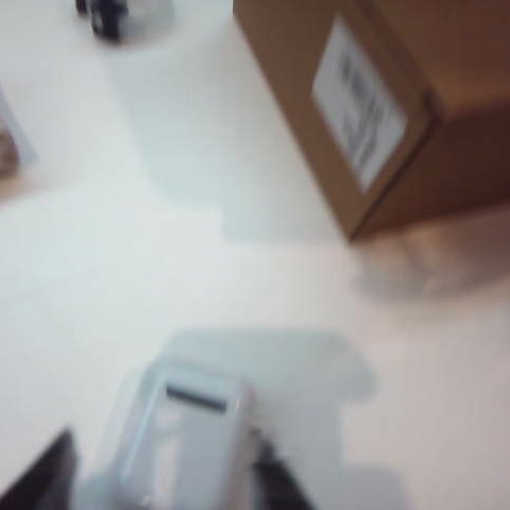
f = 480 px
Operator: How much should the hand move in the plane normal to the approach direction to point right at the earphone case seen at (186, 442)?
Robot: To line the gripper up with the earphone case seen at (186, 442) in its own frame, it should move 0.1 cm right and 5.5 cm down.
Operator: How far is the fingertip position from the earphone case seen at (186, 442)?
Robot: The fingertips are 7.3 cm from the earphone case seen at (186, 442).
